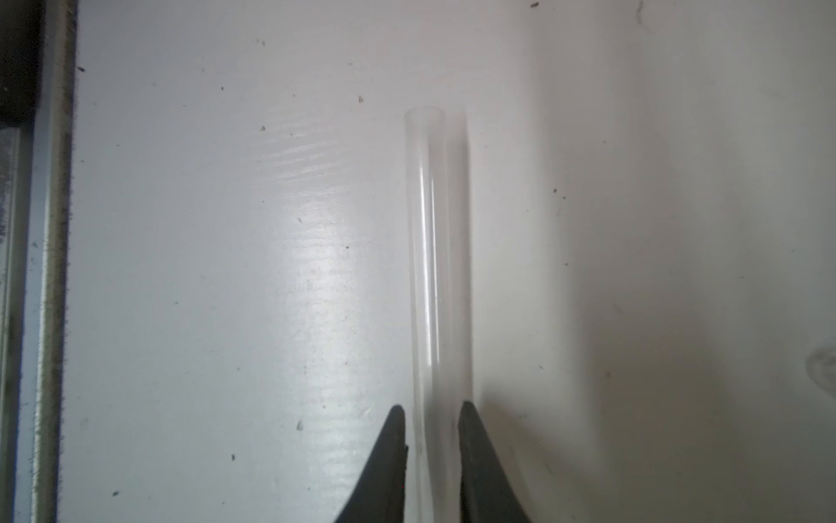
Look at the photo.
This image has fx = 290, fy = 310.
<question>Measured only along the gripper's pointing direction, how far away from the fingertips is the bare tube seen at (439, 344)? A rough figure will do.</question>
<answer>About 2 cm</answer>
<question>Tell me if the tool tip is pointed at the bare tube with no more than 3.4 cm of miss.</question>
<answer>Yes</answer>
